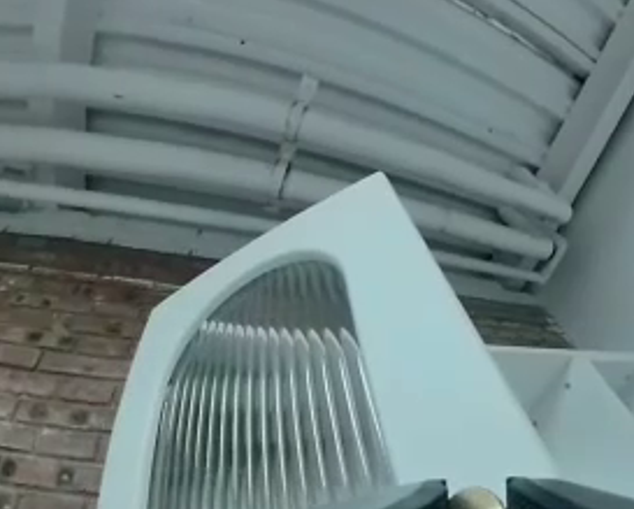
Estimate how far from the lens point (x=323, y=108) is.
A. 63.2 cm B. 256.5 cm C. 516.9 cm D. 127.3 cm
D.
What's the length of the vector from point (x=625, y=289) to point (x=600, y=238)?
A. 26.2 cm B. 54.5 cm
A.
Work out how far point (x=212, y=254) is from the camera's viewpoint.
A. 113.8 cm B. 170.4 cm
A.
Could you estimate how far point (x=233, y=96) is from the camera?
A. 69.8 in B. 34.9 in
B.
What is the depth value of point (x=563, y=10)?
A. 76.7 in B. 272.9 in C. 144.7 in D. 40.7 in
D.
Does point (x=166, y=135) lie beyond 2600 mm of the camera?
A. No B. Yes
A.
